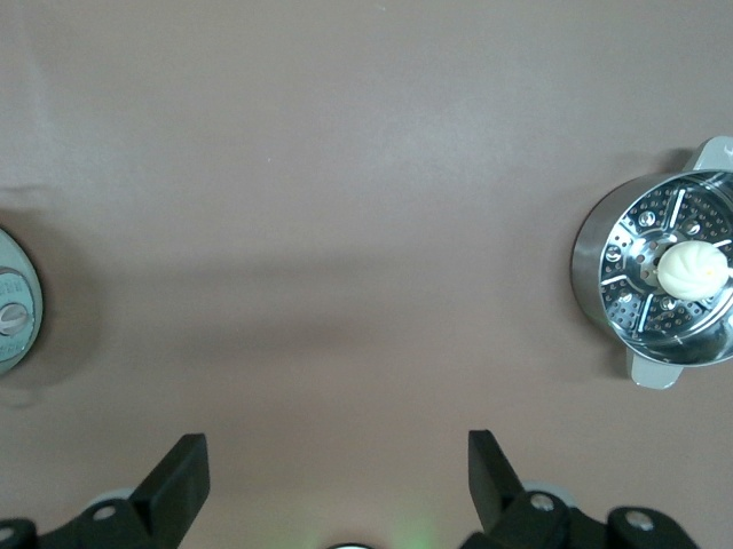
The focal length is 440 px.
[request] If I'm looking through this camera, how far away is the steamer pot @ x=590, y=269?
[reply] The camera is 54.5 centimeters from the steamer pot @ x=590, y=269.
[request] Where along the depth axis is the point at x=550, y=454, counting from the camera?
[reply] Roughly 65.4 centimeters.
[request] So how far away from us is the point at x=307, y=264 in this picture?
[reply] Around 61.2 centimeters.
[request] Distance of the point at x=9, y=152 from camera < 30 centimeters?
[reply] no
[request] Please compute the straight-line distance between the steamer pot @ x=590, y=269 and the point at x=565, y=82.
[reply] Somewhere around 23.9 centimeters.
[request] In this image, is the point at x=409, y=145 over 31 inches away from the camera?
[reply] no
